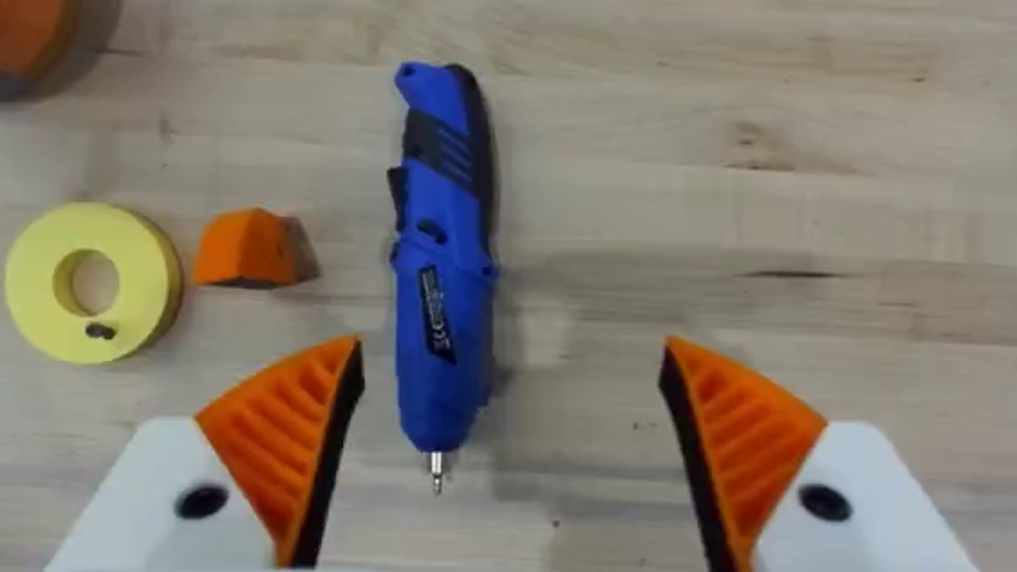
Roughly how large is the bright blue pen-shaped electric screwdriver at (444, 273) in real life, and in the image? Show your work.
Real size ≈ 21.9 cm
Endpoints: (440, 67), (448, 467)
Size in pixels = √((448 - 440)² + (467 - 67)²) = 400 px
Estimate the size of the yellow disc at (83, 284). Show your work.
Real size ≈ 9.3 cm
Endpoints: (6, 284), (181, 284)
Size in pixels = 181 - 6 = 175 px
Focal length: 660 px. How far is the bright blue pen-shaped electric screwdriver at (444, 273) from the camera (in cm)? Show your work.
Distance from the camera = focal length · real size / size in pixels = 660 · 21.9 / 400 = 36.1 cm
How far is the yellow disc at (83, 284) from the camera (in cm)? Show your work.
Distance from the camera = focal length · real size / size in pixels = 660 · 9.3 / 175 = 35.1 cm
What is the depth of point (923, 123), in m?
0.377
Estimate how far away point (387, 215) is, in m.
0.377
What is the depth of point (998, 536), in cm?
37.8
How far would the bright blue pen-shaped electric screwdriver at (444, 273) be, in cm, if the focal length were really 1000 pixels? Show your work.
Distance from the camera = focal length · real size / size in pixels = 1000 · 21.9 / 400 = 54.8 cm
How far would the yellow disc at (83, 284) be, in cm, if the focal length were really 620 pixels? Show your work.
Distance from the camera = focal length · real size / size in pixels = 620 · 9.3 / 175 = 32.9 cm
